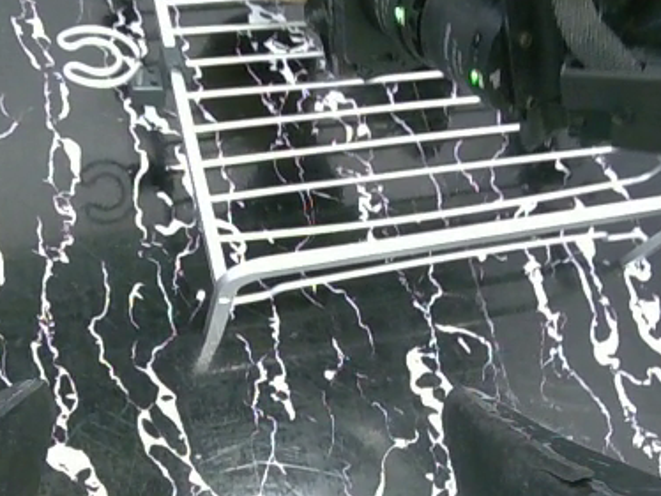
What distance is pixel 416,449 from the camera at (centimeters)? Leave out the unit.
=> 40.4
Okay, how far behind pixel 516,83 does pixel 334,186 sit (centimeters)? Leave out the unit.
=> 18.8
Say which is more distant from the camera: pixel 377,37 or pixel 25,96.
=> pixel 25,96
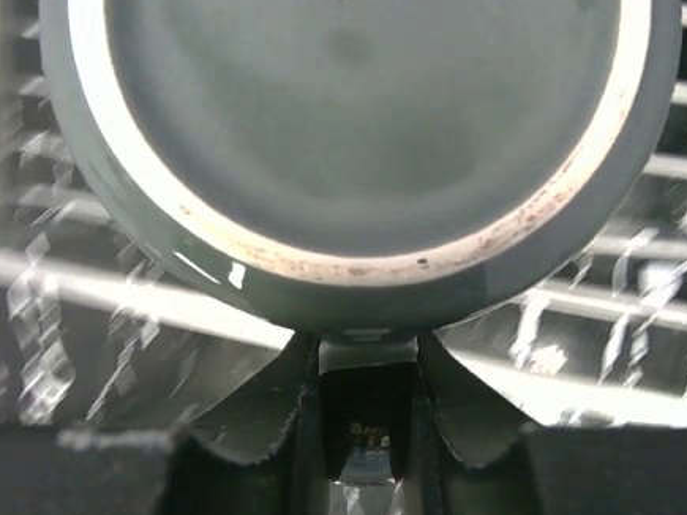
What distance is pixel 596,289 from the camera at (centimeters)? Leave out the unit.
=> 25.0
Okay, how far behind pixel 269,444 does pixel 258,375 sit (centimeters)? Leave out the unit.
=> 3.0
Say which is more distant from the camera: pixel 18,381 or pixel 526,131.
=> pixel 18,381
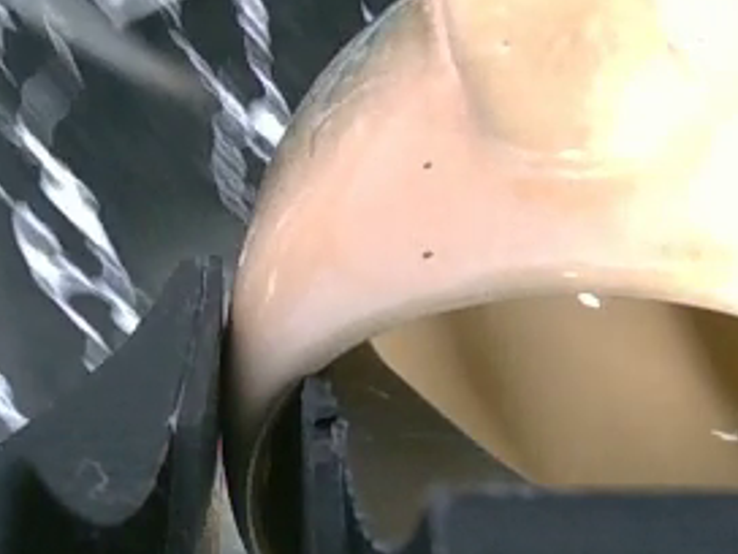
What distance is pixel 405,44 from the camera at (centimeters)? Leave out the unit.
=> 11.4
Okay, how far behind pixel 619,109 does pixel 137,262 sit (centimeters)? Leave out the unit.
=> 22.6
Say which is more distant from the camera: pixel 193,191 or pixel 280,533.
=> pixel 193,191
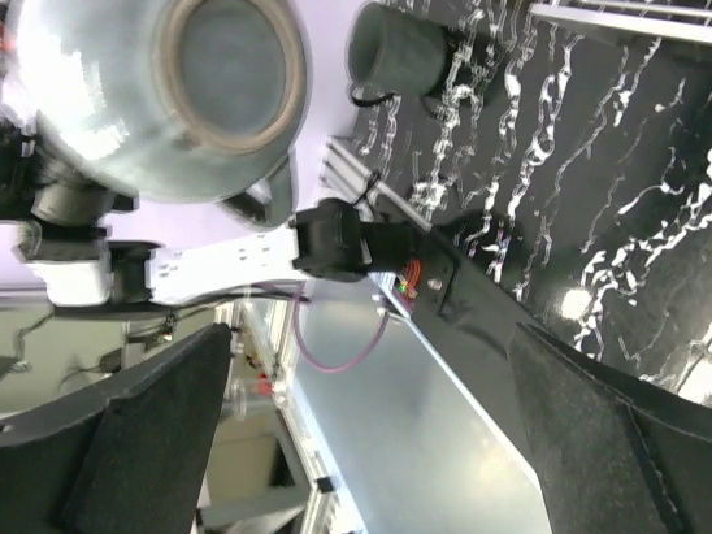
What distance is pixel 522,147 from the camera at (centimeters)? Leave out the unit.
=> 47.1
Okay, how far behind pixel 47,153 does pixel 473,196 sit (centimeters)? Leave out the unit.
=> 22.5
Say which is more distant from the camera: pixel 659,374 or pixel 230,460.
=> pixel 230,460
